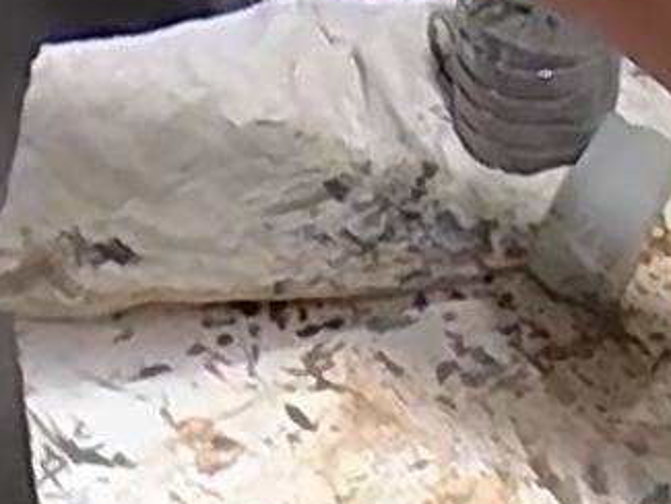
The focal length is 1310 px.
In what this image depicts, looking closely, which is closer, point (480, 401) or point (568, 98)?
point (480, 401)

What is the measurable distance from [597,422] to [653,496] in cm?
3.5

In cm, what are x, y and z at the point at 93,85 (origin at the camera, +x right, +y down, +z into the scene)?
(-9.8, -6.7, 56.8)

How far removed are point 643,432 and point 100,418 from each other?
0.178 meters

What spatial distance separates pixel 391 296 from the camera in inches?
18.45

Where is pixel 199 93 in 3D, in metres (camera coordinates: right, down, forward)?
(-0.055, -0.065, 0.563)

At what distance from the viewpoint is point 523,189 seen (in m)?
0.504

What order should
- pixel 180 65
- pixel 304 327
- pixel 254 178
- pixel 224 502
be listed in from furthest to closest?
pixel 180 65 > pixel 254 178 > pixel 304 327 > pixel 224 502

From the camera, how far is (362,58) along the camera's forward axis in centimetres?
54.9

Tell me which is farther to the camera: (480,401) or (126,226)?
(126,226)

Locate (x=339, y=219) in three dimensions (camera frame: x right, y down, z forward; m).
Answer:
(0.002, -0.012, 0.499)

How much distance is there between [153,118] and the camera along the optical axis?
552 mm

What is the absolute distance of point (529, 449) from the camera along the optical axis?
1.372 ft

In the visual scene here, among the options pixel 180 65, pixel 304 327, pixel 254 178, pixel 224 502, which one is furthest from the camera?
pixel 180 65

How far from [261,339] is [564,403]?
107 millimetres

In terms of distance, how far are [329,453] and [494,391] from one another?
2.36 inches

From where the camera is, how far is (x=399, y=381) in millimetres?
443

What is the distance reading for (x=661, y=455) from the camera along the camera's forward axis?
1.363ft

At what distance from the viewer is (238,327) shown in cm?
46.4

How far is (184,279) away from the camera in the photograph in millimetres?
469

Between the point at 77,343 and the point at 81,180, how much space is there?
0.085 m

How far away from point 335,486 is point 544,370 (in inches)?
3.33

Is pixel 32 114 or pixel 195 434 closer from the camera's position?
pixel 195 434
